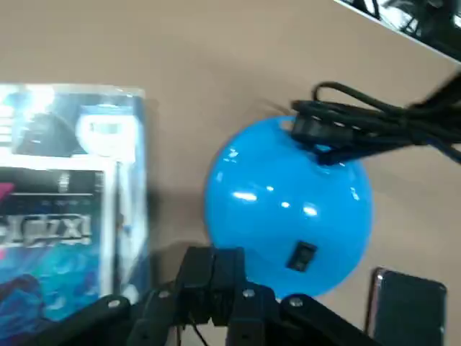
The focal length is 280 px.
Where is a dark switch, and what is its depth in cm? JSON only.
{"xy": [301, 256], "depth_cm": 17.9}
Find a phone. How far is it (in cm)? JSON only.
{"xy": [406, 311], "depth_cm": 22.9}
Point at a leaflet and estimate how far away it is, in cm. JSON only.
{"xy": [57, 244], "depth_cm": 15.8}
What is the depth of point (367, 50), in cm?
26.0
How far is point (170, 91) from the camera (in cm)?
20.3
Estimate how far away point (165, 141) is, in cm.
19.8
